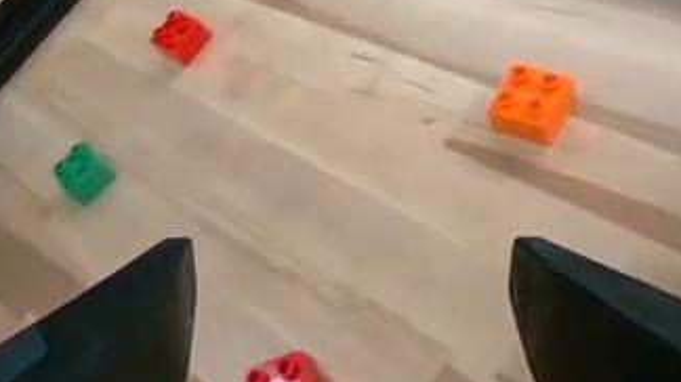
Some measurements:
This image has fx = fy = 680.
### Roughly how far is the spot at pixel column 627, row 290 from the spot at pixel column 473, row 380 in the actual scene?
The straight-line distance between the spot at pixel column 627, row 290 and the spot at pixel column 473, row 380 is 9.4 inches.

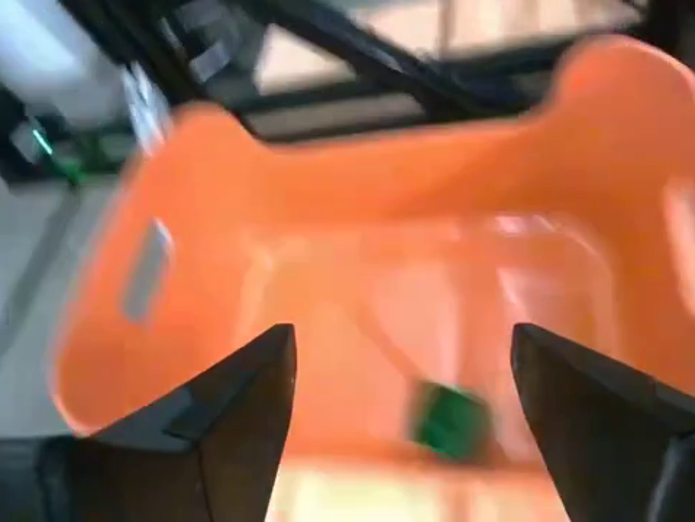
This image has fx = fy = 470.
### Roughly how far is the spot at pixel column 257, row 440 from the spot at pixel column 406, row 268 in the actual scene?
The straight-line distance between the spot at pixel column 257, row 440 and the spot at pixel column 406, row 268 is 9.4 inches.

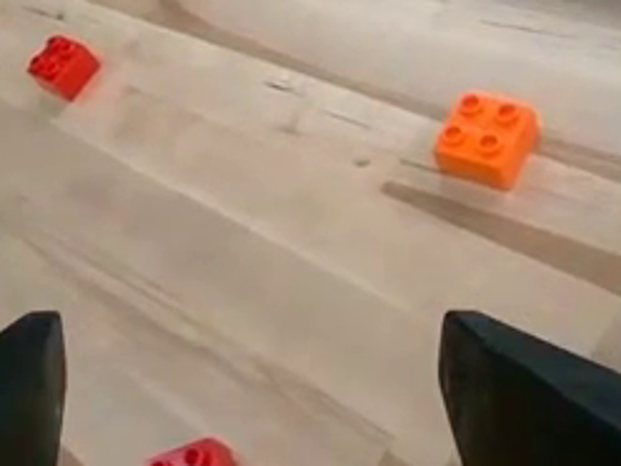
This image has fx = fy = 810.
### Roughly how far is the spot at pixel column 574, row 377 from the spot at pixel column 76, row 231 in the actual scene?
The straight-line distance between the spot at pixel column 574, row 377 and the spot at pixel column 76, row 231 is 14.9 inches.

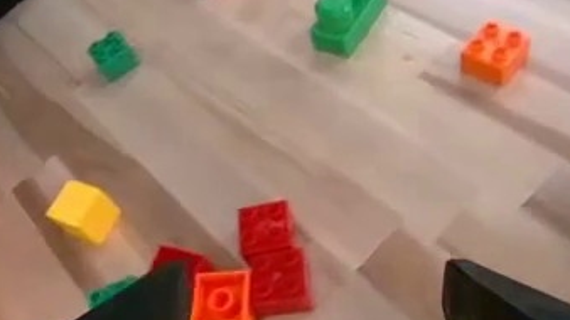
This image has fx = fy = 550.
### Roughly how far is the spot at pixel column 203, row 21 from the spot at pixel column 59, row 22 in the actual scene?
The straight-line distance between the spot at pixel column 203, row 21 and the spot at pixel column 59, row 22 is 6.3 inches.

